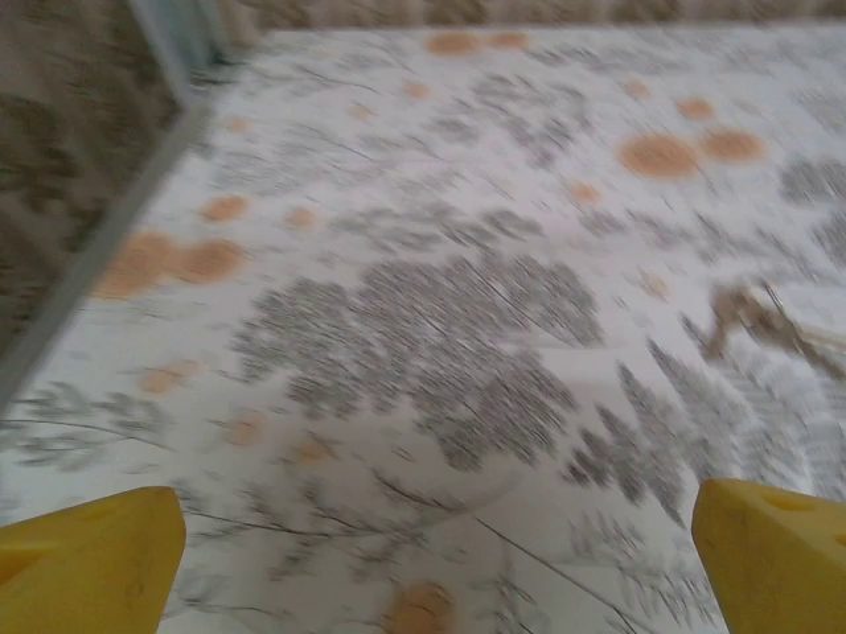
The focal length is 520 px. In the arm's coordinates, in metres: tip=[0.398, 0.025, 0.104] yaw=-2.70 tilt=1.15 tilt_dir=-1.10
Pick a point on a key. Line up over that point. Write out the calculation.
Key: pixel (800, 337)
Where the gripper would land: (452, 603)
Gap right in the image ≈ 0.142 m
Gap up in the image ≈ 0.091 m
Image right, in the arm's axes = (cos(yaw), sin(yaw)) = (cos(-2.70), sin(-2.70)) = (-0.904, -0.427)
Image up, in the arm's axes = (-sin(yaw), cos(yaw)) = (0.427, -0.904)
Move = gap right × image right + gap up × image up = 0.142 × (-0.904, -0.427) + 0.091 × (0.427, -0.904) = (-0.090, -0.143) m
Target = tip + move = (0.398, 0.025) + (-0.090, -0.143) = (0.308, -0.118) m
Distance to move = √((-0.090)² + (-0.143)²) = 0.169 m
Lined up before moving (within 0.02 m)? 0.169 ≥ 0.02, so no
